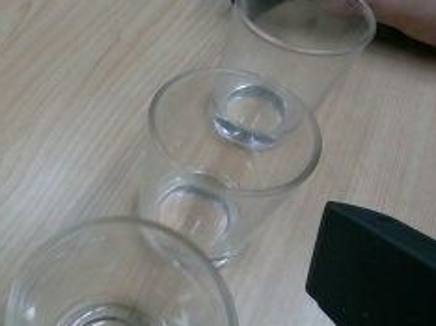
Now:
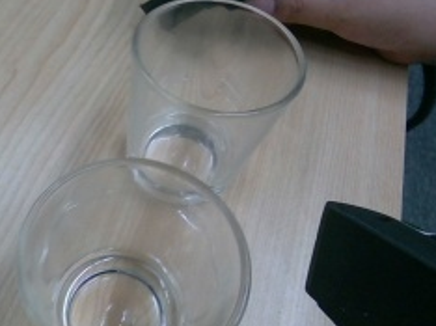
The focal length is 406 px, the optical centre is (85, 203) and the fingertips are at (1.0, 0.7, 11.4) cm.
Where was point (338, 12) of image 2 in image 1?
[405, 10]
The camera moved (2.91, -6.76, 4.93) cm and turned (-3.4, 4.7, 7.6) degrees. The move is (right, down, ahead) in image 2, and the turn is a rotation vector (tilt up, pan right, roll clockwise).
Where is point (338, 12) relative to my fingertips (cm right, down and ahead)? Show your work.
Same point in image 1: (405, 10)
Lens distortion: small
Corrected for the turn = (405, 10) rotated by (3.4, -4.7, -7.6) degrees = (335, -46)
Parallax in y = -46 − 12 = -58 px
Pixels from centre = -46 − 203 = -249 px
Depth = (focal length × move down − pixels from centre × move ahead) / parallax = (406 × (-6.76) − (-249) × 4.93) / (-58) = (-2744.56 − (-1227.57)) / (-58) = -1516.99 / (-58) = 26.2 cm
Right of the camera ≈ 16.5 cm
Down from the camera ≈ -12.5 cm
Offset = (right, down, depth) − fingertips = (16.5, -12.5, 26.2) − (1.0, 0.7, 11.4) = (15.5, -13.2, 14.8) cm
If I closed now, would that point be between the fingertips? no
